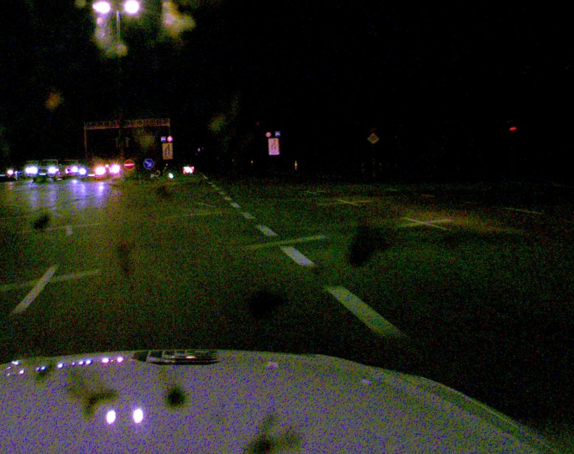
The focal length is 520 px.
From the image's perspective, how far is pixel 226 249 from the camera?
8863mm

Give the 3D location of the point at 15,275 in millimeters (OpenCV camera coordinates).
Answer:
(-3605, 684, 6515)

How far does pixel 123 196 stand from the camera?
20825mm

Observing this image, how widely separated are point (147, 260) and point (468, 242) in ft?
18.7

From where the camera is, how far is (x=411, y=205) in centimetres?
1686

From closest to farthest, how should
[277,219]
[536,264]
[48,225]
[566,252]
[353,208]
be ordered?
1. [536,264]
2. [566,252]
3. [48,225]
4. [277,219]
5. [353,208]

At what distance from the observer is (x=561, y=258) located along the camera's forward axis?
8.79m

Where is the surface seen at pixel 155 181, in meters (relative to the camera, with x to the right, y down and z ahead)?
(-8.19, -2.64, 31.49)

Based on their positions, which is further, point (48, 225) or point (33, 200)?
point (33, 200)

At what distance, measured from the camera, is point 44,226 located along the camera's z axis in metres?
11.3

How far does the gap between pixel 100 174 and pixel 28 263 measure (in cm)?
3202

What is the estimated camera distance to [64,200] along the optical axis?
1907cm

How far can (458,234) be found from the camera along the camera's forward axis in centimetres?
1111

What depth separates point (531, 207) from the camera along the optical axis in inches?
661

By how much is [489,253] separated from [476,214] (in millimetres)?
5827

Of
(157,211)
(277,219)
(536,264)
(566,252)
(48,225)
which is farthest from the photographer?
(157,211)

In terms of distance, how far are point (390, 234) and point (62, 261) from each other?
643cm

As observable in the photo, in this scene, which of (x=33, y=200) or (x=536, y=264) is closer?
(x=536, y=264)

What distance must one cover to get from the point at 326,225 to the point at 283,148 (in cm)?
6482

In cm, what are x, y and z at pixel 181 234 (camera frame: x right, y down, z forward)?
(-216, 18, 1047)

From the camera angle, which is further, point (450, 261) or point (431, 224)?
point (431, 224)

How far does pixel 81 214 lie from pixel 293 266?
8.74 metres

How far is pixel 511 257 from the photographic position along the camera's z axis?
28.8 feet
